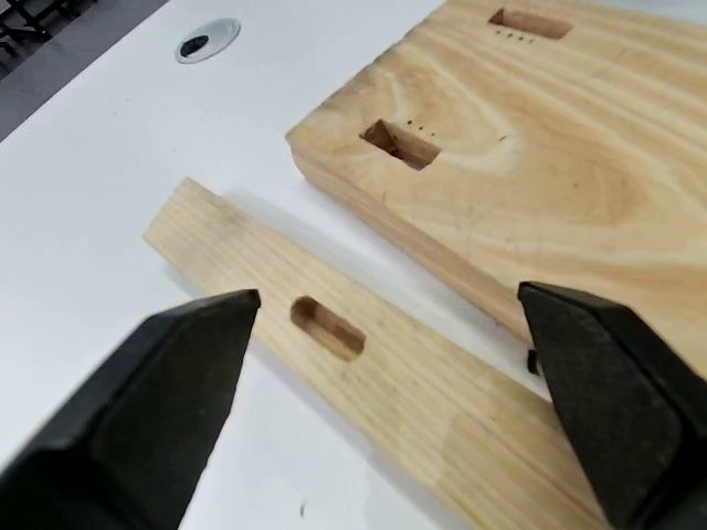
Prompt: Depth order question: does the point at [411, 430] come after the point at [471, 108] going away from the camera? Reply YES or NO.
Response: NO.

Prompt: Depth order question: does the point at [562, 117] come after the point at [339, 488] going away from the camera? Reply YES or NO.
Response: YES.

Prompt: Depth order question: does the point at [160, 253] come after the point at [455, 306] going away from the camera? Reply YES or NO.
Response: YES.

